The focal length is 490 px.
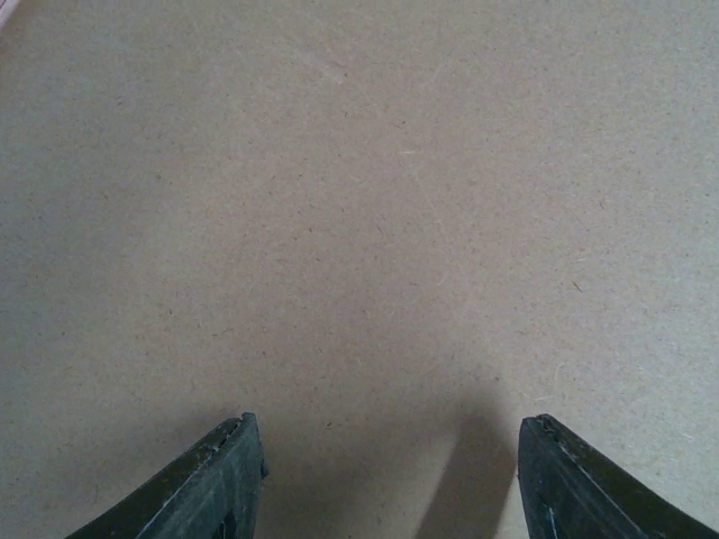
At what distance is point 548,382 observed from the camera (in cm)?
11.0

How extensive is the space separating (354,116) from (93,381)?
8.2 cm

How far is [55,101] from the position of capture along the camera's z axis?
0.113 meters

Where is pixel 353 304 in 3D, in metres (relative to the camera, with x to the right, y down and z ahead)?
(-0.001, 0.008, 0.109)

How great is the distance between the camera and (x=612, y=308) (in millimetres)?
114

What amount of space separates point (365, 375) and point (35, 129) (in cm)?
9.2

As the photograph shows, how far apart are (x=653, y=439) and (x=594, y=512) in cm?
6.3

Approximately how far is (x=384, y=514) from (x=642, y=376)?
67 mm

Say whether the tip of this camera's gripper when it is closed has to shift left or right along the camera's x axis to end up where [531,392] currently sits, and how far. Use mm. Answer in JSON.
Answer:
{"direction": "right", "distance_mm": 34}

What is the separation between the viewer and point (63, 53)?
0.376ft

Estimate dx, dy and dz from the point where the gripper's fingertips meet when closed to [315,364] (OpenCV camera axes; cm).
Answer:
(-1.5, -1.4, 1.1)

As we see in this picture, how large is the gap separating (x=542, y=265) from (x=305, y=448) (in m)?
0.068

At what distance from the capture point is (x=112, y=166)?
111mm

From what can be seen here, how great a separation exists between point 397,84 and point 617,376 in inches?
3.42

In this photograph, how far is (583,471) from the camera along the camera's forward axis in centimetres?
6.6

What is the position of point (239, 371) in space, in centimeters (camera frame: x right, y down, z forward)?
(-2.5, 2.2, 10.5)

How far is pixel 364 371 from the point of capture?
0.349 ft

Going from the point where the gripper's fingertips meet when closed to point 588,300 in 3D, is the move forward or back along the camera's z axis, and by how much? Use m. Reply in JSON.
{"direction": "forward", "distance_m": 0.019}

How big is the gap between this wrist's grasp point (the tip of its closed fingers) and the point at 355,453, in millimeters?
12

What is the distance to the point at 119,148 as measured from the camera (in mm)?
111

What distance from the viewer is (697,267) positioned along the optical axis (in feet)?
0.380

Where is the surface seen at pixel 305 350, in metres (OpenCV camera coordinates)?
(-0.012, 0.018, 0.106)
